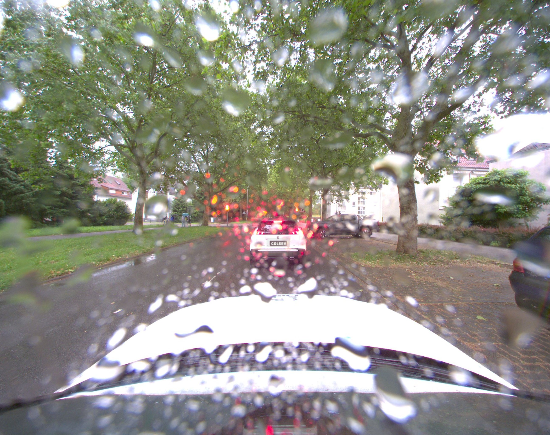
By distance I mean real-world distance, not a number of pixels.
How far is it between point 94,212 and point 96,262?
2716cm

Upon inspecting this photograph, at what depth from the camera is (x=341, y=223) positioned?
49.5 ft

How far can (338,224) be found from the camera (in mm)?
15116

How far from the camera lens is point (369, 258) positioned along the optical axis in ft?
23.5

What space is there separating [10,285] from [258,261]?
210 inches

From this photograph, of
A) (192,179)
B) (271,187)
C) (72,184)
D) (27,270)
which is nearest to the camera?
(27,270)

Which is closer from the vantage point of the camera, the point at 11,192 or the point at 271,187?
the point at 11,192

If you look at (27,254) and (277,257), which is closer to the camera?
(277,257)

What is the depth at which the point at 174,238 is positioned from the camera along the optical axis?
13.1 m

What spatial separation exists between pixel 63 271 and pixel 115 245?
436 cm

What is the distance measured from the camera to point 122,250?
27.9 feet

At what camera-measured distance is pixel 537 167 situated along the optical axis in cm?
1422

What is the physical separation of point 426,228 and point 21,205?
35120mm

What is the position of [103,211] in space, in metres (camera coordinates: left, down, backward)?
(23.80, -0.71, -27.96)

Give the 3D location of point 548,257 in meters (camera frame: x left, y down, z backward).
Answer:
(-3.68, 0.56, -2.81)

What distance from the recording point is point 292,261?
604 cm

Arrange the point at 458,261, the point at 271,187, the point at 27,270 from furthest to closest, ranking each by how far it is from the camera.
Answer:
the point at 271,187 → the point at 458,261 → the point at 27,270

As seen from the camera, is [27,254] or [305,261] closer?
[305,261]

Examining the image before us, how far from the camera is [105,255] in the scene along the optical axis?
713 centimetres

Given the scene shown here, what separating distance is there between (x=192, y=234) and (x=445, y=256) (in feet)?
49.6

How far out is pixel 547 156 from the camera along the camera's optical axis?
13749 mm

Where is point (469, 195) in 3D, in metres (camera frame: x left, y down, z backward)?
(-12.59, -1.36, -13.62)

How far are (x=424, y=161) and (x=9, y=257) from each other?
16.0m
